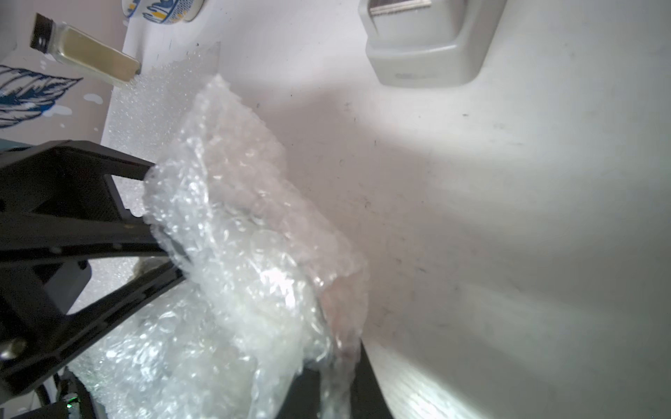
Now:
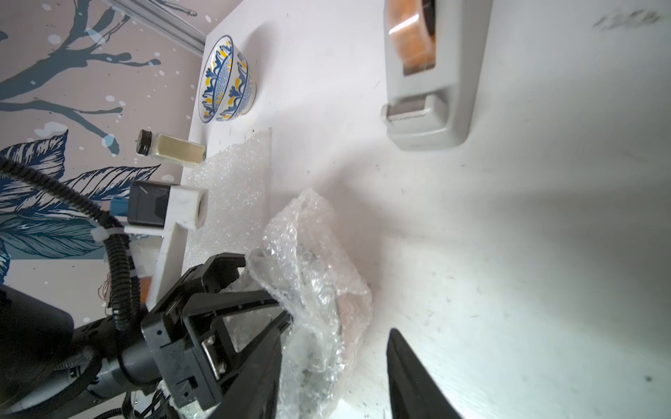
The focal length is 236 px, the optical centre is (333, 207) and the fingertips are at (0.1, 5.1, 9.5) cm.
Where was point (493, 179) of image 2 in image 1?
[508, 140]
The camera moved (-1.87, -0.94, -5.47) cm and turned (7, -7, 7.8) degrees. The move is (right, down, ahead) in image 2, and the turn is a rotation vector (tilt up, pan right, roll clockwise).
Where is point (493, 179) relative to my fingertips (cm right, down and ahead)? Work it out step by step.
Same point in image 1: (508, 140)
Lens distortion: small
With the camera's turn undone = (508, 140) rotated by (-7, 7, -7.8) degrees = (540, 139)
Shift in x = 540 - 493 = 47 px
Pixels from centre = 540 - 333 = 207 px
Depth = (focal length * move right - pixels from centre * move ahead) / shift = (236 * (-1.87) - 207 * (-5.47)) / 47 = (-441.32 - (-1132.29)) / 47 = 690.97 / 47 = 14.7 cm
Right of the camera = (x - centre x) * depth / focal length = (493 - 333) * 14.7 / 236 = 10.0 cm
Down from the camera = (y - centre y) * depth / focal length = (179 - 207) * 14.7 / 236 = -1.7 cm
From the fingertips = (right, down, depth) - fingertips = (10.0, -1.7, 14.7) - (0.1, 5.1, 9.5) = (9.9, -6.8, 5.2) cm
Would the fingertips close on that exact spot? no
